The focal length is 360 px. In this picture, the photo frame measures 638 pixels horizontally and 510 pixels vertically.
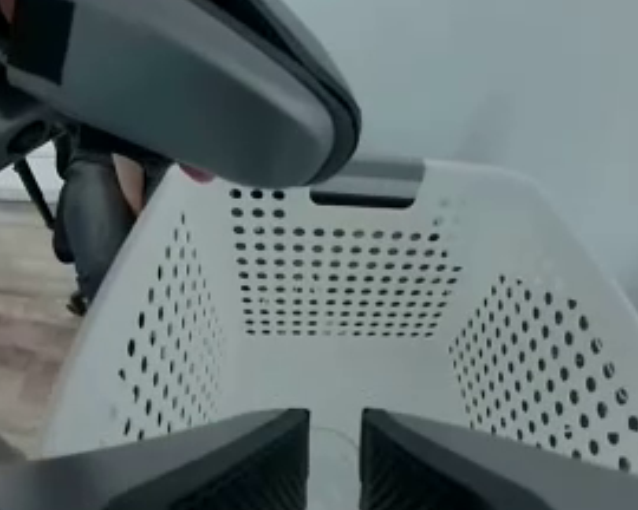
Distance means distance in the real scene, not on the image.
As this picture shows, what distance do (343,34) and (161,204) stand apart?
45.7 centimetres

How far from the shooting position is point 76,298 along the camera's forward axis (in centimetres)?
117.0

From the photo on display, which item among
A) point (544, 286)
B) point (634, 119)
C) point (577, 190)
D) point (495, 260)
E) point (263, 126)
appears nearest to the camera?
point (263, 126)

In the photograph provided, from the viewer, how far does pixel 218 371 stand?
0.956 ft

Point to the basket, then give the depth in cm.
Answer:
(339, 265), 28.7 cm

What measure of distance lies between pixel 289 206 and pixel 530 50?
517 mm

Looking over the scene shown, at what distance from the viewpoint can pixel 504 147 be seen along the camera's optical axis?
57.3 cm

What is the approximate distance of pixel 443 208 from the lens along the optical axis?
0.256m

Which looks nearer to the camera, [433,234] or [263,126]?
[263,126]

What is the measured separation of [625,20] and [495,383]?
0.616 m

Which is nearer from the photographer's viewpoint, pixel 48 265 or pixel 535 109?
pixel 535 109

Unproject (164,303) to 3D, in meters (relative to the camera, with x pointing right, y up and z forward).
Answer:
(-0.088, -0.028, 0.195)

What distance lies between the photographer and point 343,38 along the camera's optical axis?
1.651 feet

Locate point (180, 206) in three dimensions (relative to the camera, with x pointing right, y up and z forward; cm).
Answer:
(-8.6, 3.0, 21.5)

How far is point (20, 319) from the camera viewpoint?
3.706ft

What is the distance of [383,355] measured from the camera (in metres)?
0.343

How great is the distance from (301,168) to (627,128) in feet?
2.324

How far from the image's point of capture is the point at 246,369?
32.9 cm
